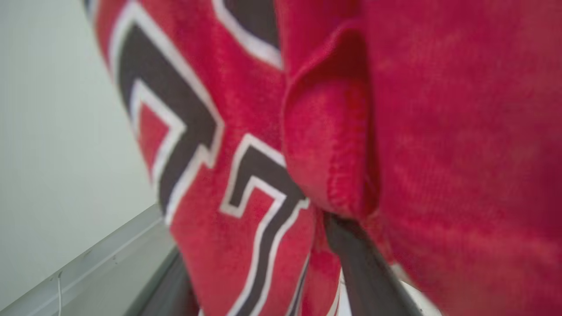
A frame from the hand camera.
Q: Between the point at [123, 251] and the point at [64, 236], which is at greater depth?
A: The point at [123, 251]
Q: Could you check if the point at [105, 208] is closer to the camera than 260 millimeters?
A: No
Q: Estimate how far from the lens the point at [56, 240] is. I need it in millimetres.
A: 520 millimeters
Q: How far away from the viewer does the point at [81, 222] sit (millimetres)?
A: 546 millimeters
Q: For this image, determine the depth of the point at [92, 264]. I need it in millimetres.
A: 596 millimeters
Q: How far off is the point at [88, 281] from whoever took this picture (millimetres)?
A: 579 millimeters
Q: I'm wondering how far the point at [81, 222] is from the point at [92, 264]. I need it in millimetres.
A: 143 millimeters
